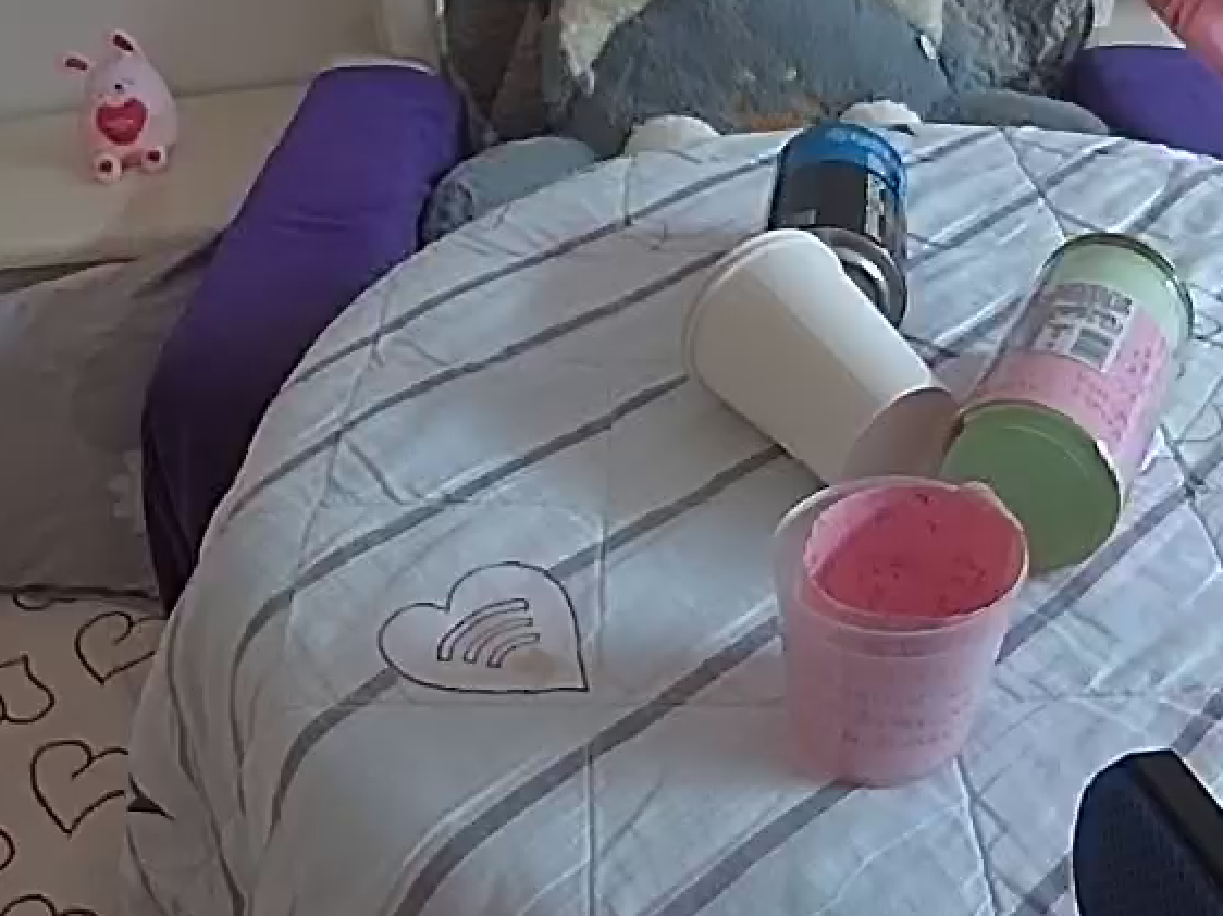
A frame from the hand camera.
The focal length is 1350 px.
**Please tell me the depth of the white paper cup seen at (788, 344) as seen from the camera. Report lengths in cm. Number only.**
47.3

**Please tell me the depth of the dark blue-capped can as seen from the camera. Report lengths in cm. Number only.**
55.6

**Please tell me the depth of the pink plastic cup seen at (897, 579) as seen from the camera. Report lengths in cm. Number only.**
37.0

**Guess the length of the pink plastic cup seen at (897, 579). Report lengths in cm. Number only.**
8.7

